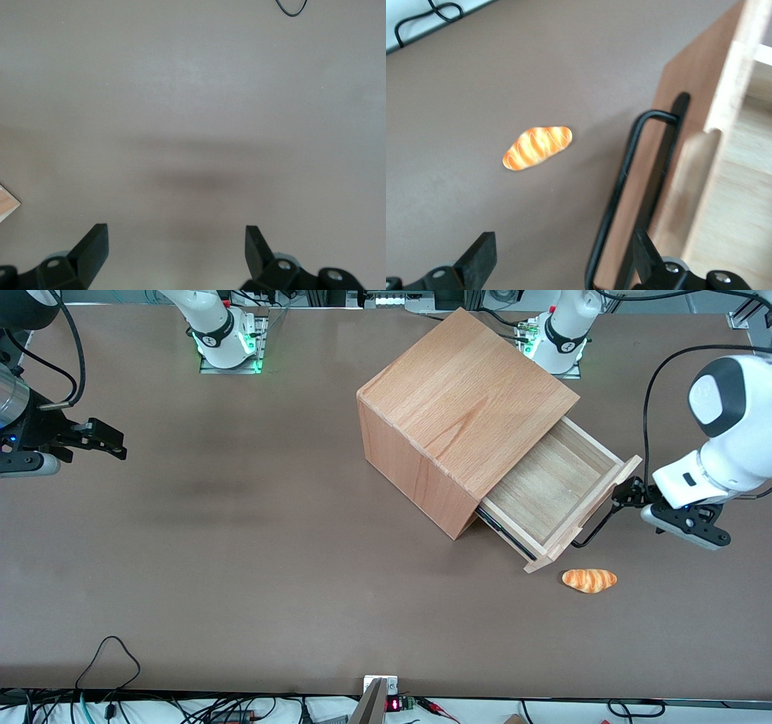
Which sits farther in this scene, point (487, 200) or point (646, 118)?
point (487, 200)

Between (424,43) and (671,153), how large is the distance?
1.603 feet

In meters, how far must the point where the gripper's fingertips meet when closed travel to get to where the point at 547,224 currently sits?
0.30

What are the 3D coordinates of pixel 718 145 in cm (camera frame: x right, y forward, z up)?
(8.6, 14.5, 0.2)

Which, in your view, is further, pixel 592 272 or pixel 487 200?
pixel 487 200

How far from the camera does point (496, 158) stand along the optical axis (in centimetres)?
44.4

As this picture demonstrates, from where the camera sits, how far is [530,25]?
439 mm

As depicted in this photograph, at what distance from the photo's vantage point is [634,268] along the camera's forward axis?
0.18 metres

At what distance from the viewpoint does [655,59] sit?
1.456ft

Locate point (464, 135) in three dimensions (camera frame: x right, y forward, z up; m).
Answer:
(-0.221, 0.442, 0.025)

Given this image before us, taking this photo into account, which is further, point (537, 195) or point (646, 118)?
point (537, 195)

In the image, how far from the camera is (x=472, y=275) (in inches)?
4.53

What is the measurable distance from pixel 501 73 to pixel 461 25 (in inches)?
4.62

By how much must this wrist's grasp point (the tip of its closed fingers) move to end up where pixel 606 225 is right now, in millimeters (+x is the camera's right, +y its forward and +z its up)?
(33, 30, -12)

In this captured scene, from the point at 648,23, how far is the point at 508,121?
1.066 feet

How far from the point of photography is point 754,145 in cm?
24.4

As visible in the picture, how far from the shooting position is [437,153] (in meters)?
0.44

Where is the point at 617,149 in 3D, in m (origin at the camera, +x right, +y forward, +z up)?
(0.070, 0.447, -0.002)

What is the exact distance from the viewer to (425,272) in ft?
1.47

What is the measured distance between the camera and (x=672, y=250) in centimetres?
15.4

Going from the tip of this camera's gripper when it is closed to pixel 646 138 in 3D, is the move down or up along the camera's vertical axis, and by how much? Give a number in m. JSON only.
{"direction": "up", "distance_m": 0.063}

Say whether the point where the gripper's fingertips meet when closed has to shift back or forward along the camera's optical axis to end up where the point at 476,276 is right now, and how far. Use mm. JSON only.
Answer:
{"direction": "back", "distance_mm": 44}

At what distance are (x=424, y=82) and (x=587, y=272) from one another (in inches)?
17.67

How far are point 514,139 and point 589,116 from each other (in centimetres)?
14.7

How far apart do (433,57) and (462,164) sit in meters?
0.21
